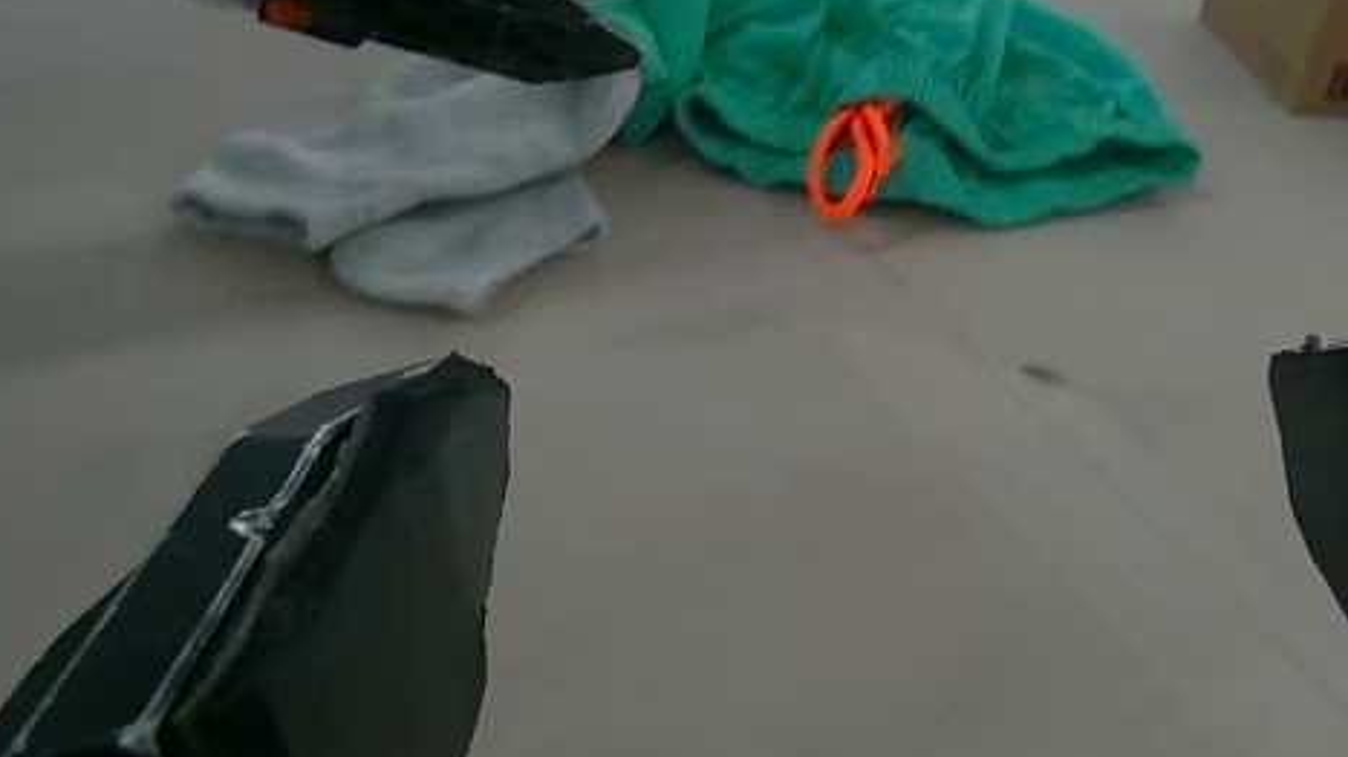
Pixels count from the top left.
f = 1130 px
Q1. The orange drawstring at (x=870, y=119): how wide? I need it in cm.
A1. 3.3 centimeters

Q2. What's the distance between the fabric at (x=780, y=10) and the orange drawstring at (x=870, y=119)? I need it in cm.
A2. 8.6 centimeters

